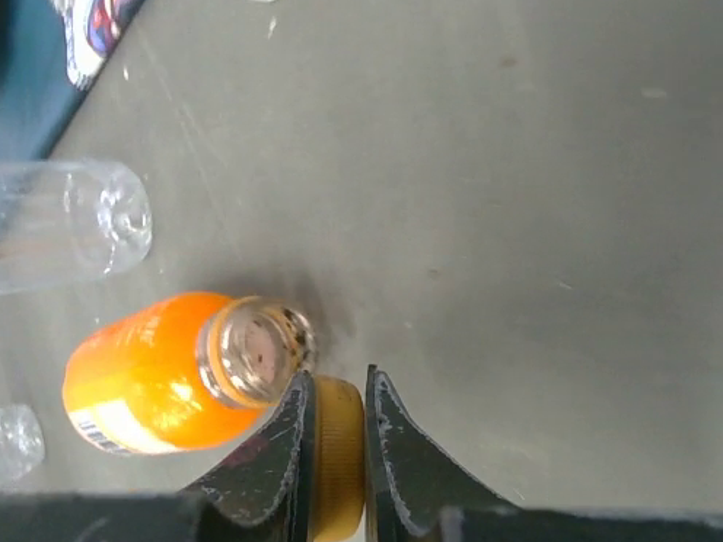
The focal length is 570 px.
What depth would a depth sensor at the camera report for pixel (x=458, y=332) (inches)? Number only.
7.2
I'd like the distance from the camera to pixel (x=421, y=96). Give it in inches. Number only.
7.0
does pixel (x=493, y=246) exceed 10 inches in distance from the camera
no
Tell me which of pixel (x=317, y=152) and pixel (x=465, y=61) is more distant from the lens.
pixel (x=317, y=152)
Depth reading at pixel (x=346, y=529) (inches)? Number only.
4.6
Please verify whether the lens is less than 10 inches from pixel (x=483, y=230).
yes
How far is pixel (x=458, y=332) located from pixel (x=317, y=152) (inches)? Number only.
3.3
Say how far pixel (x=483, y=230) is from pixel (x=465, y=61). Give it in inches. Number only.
1.9
